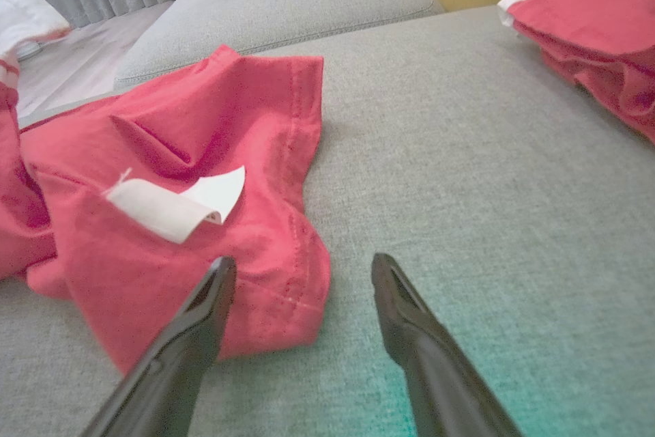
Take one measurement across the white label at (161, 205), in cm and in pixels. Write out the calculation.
Real size ≈ 4.3 cm
Edge pixels: (116, 207), (235, 204)
Size in the image = √((235 − 116)² + (207 − 204)²) = 119 px
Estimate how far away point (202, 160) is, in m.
0.158
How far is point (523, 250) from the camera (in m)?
0.121
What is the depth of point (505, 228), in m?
0.128
